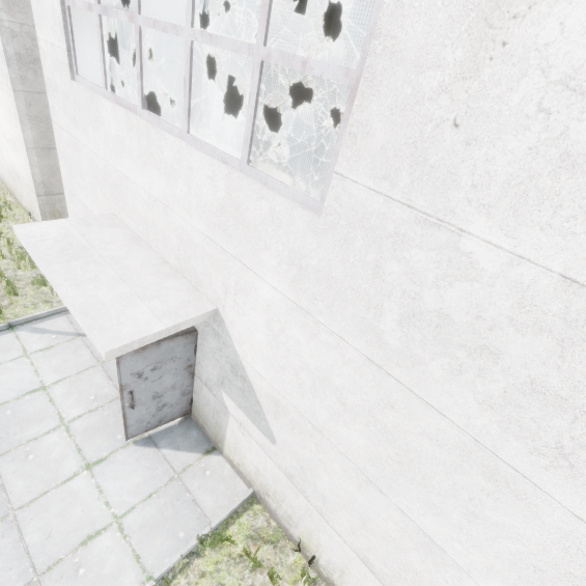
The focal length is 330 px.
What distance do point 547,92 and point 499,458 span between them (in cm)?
239

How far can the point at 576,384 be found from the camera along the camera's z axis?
6.68ft

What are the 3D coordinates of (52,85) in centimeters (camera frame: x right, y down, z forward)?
(-452, -389, 619)

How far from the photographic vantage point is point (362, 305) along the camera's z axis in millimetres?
2916

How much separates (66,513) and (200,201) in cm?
492

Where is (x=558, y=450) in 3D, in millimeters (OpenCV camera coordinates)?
(1742, 1037, 2207)

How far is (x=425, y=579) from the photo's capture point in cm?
339

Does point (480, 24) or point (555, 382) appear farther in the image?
point (555, 382)

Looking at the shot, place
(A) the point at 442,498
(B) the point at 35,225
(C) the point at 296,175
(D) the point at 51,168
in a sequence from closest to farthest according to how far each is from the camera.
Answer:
1. (A) the point at 442,498
2. (B) the point at 35,225
3. (D) the point at 51,168
4. (C) the point at 296,175

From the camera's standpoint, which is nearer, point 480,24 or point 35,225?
point 480,24

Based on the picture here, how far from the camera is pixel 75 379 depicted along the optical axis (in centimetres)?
650

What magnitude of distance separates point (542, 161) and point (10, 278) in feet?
35.4

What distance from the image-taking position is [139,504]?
199 inches

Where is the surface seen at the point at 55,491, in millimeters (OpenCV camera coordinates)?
(-3621, 3022, 4929)

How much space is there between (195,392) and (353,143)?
500cm

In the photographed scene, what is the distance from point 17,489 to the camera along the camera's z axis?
4836 millimetres

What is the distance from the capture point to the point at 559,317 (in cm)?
200

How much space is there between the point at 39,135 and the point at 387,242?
10478 mm

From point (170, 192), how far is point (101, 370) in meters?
4.43

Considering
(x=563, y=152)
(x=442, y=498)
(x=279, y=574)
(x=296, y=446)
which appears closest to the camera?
(x=563, y=152)

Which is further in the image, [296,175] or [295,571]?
[296,175]

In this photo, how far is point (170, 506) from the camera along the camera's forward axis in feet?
16.8

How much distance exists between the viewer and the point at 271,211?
3323 mm
